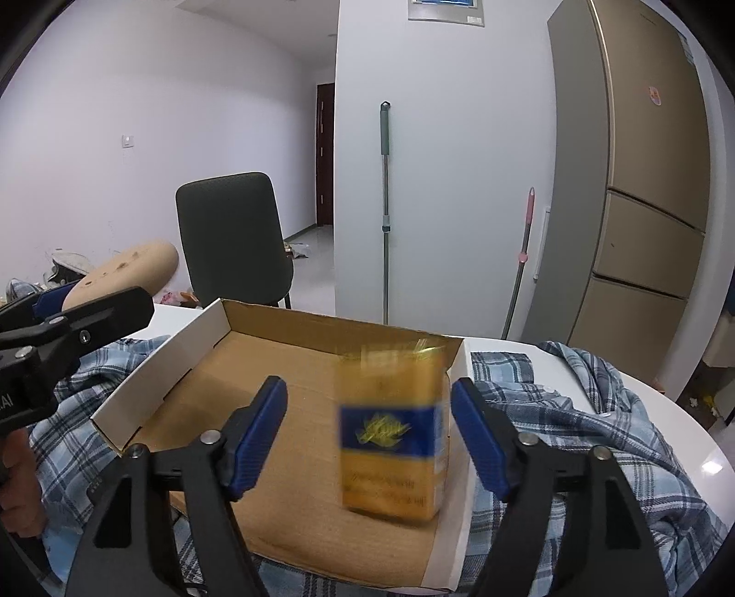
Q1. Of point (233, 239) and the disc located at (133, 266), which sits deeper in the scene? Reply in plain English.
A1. Depth comparison of point (233, 239) and the disc located at (133, 266): the farther is point (233, 239).

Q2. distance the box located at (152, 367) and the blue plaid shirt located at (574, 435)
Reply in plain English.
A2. From the box located at (152, 367) to the blue plaid shirt located at (574, 435) it is 0.330 m.

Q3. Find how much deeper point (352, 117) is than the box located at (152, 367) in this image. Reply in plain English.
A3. Subtracting the depth of the box located at (152, 367) from that of point (352, 117) gives 0.837 m.

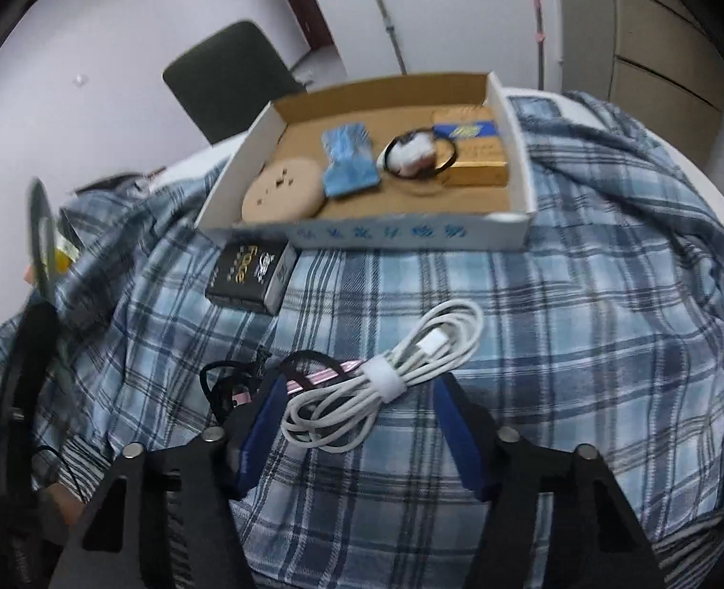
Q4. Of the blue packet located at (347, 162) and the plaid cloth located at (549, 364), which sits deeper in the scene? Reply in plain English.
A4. Depth comparison of the blue packet located at (347, 162) and the plaid cloth located at (549, 364): the farther is the blue packet.

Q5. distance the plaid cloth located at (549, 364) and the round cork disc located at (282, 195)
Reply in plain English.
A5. From the plaid cloth located at (549, 364) to the round cork disc located at (282, 195) it is 0.226 m.

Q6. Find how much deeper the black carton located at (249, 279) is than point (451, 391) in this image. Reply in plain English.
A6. Subtracting the depth of point (451, 391) from that of the black carton located at (249, 279) gives 0.095 m.

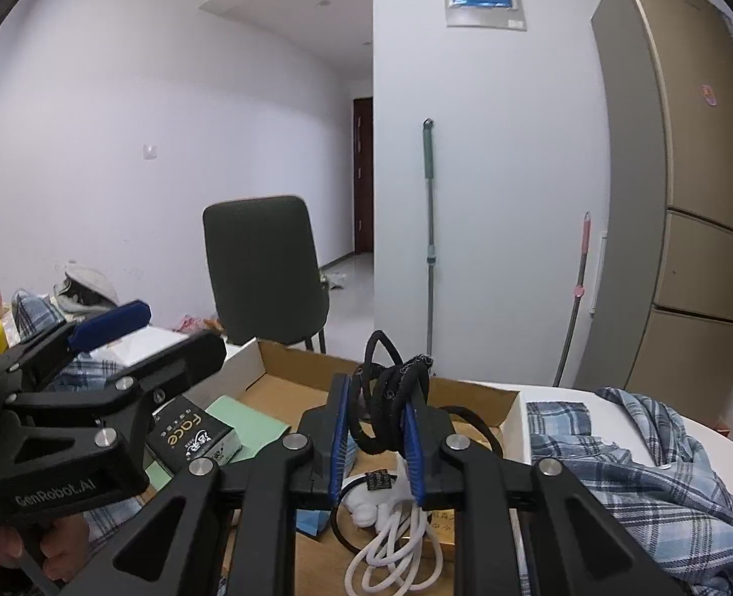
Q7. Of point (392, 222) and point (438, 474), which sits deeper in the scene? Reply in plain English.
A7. Depth comparison of point (392, 222) and point (438, 474): the farther is point (392, 222).

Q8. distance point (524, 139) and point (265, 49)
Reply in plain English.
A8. From point (524, 139) to point (265, 49) it is 2.353 m.

